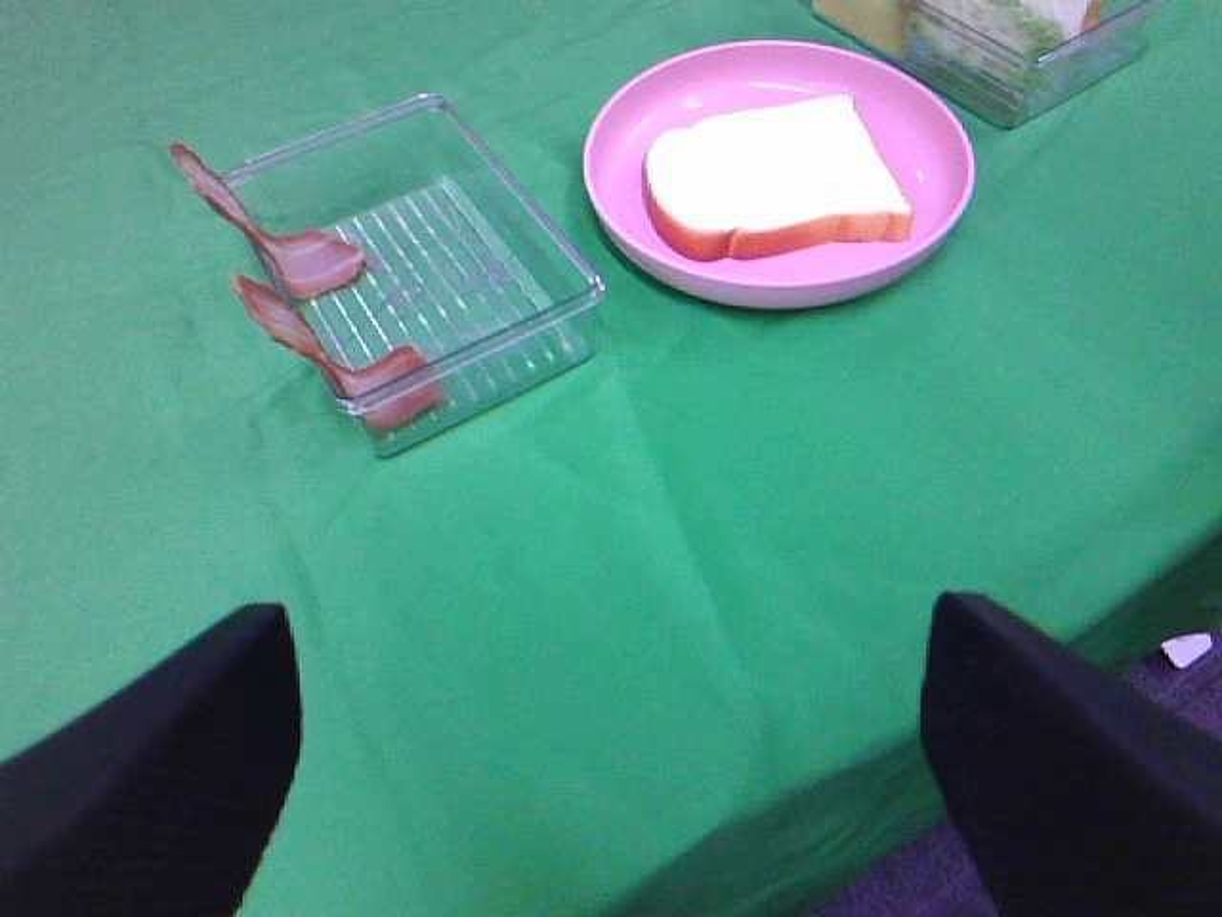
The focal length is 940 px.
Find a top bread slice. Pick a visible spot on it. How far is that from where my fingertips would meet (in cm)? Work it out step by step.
Where the fingertips would meet: pixel (607, 664), depth ~ 12.1 cm
Top bread slice: pixel (757, 182), depth ~ 50.6 cm
Forward = object depth - fingertip depth = 50.6 - 12.1 = 38.5 cm
Right of the fingertips ~ 8.0 cm
Down from the fingertips ~ -15.7 cm
Straight-line distance = sqrt(forward**2 + right**2 + down**2) = sqrt(38.5**2 + 8.0**2 + (-15.7)**2) = 42.3 cm
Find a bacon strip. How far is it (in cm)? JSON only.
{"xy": [316, 262], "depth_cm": 51.9}
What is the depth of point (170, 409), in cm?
46.8
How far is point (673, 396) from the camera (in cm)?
45.6
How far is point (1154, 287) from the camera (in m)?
0.482
